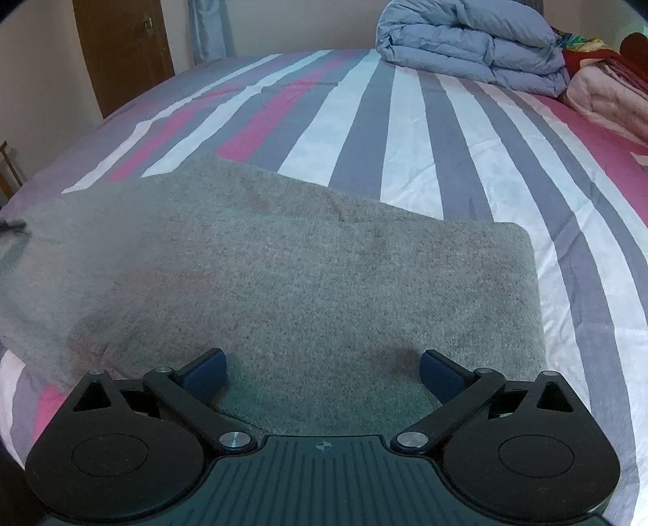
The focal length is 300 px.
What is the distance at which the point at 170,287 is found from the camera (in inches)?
7.26

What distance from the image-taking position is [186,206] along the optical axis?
233 millimetres

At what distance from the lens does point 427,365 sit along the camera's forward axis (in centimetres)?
12.0

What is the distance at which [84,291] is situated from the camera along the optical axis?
0.187 meters

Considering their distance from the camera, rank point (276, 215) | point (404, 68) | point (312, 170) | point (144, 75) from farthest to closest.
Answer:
1. point (144, 75)
2. point (404, 68)
3. point (312, 170)
4. point (276, 215)

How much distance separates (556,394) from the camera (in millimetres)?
66

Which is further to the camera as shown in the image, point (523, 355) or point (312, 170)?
point (312, 170)

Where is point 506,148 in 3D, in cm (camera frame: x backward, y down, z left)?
(-29.8, -16.5, -22.7)

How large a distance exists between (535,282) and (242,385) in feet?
0.637

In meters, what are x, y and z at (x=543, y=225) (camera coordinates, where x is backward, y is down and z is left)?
(-0.209, -0.049, -0.191)

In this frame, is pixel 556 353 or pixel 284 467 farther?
pixel 556 353

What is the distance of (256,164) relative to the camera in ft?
0.952

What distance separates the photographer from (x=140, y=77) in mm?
1333

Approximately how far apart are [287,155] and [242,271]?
0.161m

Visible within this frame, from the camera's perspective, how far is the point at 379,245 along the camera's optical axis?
20.0cm

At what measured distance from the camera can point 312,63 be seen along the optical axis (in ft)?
2.236

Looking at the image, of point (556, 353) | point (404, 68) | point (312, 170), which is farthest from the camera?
point (404, 68)

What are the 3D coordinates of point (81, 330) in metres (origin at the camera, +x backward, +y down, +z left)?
(-0.165, 0.036, 0.175)

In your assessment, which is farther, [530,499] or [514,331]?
[514,331]

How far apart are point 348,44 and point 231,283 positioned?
154.2 cm

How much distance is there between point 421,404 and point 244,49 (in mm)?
1785

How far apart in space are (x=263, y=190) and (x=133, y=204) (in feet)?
0.443

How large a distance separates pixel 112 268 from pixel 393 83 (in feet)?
1.793
